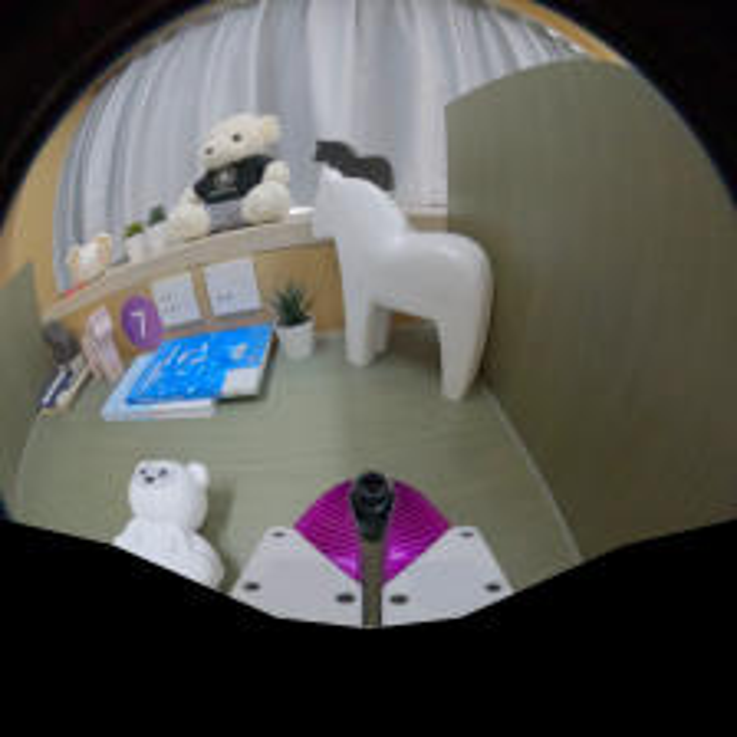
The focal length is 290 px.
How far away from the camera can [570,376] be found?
0.631 feet

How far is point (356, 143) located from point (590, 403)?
0.83 meters

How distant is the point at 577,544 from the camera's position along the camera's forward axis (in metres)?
0.16

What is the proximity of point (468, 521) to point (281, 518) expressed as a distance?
16.4 cm

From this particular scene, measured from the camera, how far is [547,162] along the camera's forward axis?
150mm

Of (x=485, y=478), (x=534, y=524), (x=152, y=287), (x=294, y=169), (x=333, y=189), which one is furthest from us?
(x=294, y=169)

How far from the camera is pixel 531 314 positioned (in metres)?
0.24

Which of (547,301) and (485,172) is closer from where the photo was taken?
(547,301)

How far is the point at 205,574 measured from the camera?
0.14 metres

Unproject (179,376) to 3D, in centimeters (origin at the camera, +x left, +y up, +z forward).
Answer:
(27.6, -1.3, 35.4)

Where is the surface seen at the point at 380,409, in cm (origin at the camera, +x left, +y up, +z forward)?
(-1.3, -4.9, 33.3)

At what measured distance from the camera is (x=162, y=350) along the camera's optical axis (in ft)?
1.36

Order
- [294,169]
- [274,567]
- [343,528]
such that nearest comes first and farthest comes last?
[274,567] < [343,528] < [294,169]

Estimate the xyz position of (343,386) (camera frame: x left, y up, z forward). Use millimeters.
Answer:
(32, -24, 370)

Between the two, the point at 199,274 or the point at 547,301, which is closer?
the point at 547,301

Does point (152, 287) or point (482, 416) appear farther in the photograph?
point (152, 287)

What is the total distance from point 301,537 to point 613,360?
210 millimetres

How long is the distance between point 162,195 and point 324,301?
0.81 meters

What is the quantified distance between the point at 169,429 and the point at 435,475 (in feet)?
1.09

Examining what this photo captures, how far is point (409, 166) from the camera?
699 millimetres

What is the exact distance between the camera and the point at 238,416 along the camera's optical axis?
12.91 inches

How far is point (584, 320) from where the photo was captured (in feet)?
0.55

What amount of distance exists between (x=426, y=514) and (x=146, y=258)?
549 mm
